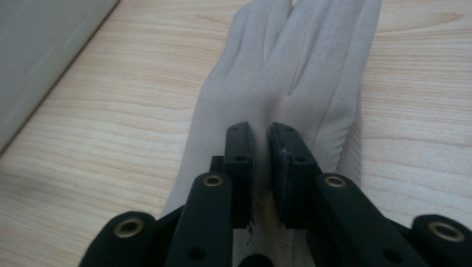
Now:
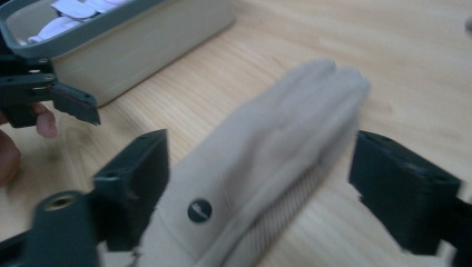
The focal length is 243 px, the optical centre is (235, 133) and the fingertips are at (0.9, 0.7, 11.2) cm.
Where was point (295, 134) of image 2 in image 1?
[314, 90]
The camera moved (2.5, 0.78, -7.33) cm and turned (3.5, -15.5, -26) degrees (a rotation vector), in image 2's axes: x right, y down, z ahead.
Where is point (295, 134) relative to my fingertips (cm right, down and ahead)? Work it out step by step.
In image 1: (314, 90)
Lens distortion: small
With the camera's turn undone = (314, 90) rotated by (-3.5, 15.5, 26) degrees = (403, 160)
Disparity in x = 403 - 295 = 108 px
Pixels from centre = 403 - 235 = 168 px
Depth = (focal length · move right - pixels from centre · move ahead) / disparity = (243 · 2.5 - 168 · (-7.33)) / 108 = (607.5 - (-1231.44)) / 108 = 1838.94 / 108 = 17.0 cm
Right of the camera = (x - centre x) · depth / focal length = (295 - 235) · 17.0 / 243 = 4.2 cm
Down from the camera = (y - centre y) · depth / focal length = (134 - 133) · 17.0 / 243 = 0.1 cm
Offset = (right, down, depth) - fingertips = (4.2, 0.1, 17.0) - (0.9, 0.7, 11.2) = (3.3, -0.6, 5.8) cm
Would the fingertips close on that exact spot? no
